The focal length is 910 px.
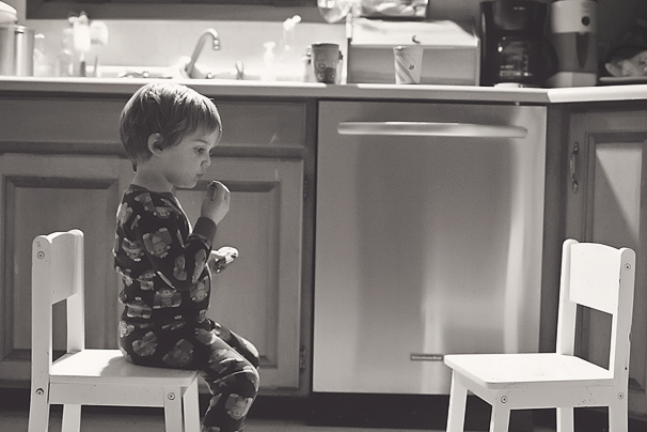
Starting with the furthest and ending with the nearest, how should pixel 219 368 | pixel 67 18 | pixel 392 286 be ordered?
pixel 67 18, pixel 392 286, pixel 219 368

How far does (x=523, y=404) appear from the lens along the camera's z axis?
165 cm

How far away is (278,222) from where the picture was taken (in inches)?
92.7

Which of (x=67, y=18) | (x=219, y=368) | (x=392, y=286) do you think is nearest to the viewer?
(x=219, y=368)

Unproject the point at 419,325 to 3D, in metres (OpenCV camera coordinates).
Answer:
(0.25, 0.28, 2.32)

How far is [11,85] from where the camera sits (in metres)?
2.37

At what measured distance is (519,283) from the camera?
2.32 m

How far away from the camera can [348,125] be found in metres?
2.32

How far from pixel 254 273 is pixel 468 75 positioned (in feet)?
2.79

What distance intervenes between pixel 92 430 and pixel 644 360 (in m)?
1.38

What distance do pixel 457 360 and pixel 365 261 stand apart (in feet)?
1.76

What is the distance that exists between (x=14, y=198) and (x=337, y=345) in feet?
3.05

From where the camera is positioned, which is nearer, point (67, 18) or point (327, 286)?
point (327, 286)

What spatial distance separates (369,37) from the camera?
2.62 metres

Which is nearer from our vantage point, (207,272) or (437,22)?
(207,272)

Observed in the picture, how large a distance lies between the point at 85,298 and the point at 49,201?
0.89ft

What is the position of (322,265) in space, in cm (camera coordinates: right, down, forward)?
(0, 13, 233)

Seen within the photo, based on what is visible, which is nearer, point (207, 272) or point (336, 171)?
point (207, 272)

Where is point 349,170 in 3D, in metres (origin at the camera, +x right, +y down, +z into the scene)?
(0.07, -0.12, 2.33)

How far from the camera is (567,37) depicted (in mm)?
2687

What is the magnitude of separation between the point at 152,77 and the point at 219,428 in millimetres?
1398

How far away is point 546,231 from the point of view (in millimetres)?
2342

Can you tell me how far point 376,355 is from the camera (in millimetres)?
2335
